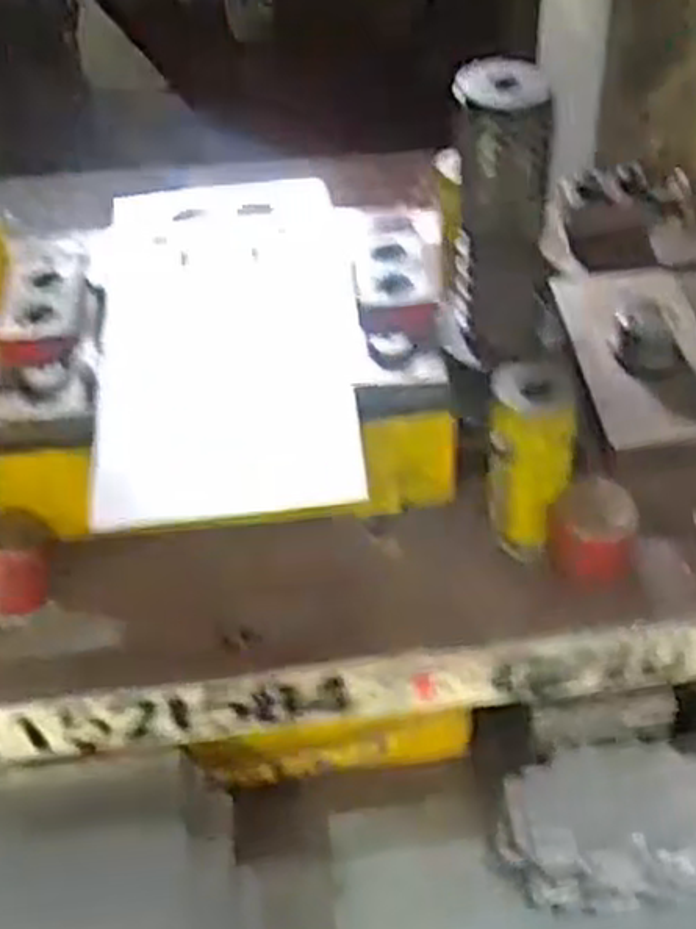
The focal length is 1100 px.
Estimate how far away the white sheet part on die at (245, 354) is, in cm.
58.1
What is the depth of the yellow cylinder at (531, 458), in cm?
55.4
